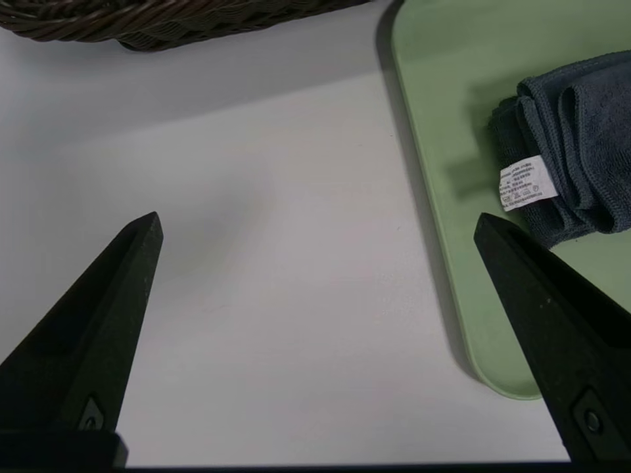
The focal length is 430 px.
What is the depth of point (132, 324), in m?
0.10
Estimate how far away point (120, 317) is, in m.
0.09
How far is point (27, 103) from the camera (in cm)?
29.0
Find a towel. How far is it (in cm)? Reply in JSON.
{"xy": [603, 141], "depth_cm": 23.3}
